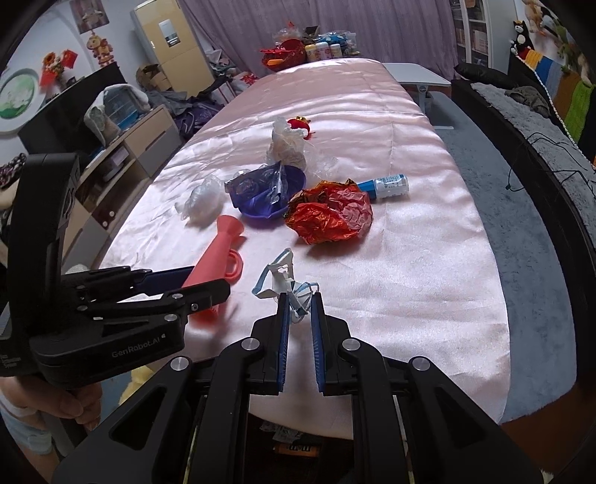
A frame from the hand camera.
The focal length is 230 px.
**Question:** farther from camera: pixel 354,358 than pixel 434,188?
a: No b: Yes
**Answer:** a

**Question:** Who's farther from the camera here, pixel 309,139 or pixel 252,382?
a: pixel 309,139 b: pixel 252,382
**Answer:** a

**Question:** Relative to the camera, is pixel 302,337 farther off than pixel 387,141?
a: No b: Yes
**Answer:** a

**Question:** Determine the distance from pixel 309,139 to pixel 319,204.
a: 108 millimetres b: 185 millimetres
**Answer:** b

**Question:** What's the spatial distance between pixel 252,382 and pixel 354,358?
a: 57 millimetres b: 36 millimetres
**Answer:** b

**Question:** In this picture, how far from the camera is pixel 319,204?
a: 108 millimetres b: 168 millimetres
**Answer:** b

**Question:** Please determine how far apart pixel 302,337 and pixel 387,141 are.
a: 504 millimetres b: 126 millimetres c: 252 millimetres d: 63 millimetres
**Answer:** c

